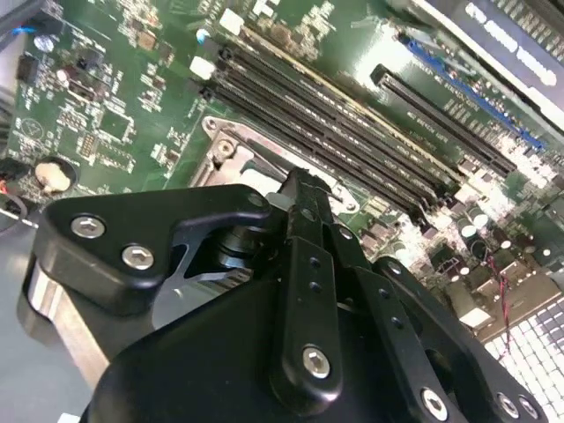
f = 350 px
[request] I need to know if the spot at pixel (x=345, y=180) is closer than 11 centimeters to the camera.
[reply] No
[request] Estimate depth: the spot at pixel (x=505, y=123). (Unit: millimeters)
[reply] The spot at pixel (x=505, y=123) is at a depth of 178 millimeters.
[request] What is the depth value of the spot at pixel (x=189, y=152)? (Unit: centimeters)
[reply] The camera sees the spot at pixel (x=189, y=152) at a depth of 19.7 centimeters.
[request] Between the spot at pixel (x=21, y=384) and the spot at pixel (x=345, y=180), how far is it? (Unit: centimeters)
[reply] A string stretched from the spot at pixel (x=345, y=180) to the spot at pixel (x=21, y=384) would measure 33.3 centimeters.
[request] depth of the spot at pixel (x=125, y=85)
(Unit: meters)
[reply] In camera coordinates, the spot at pixel (x=125, y=85) has a depth of 0.178 meters.
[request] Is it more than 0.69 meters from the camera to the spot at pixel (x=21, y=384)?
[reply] No
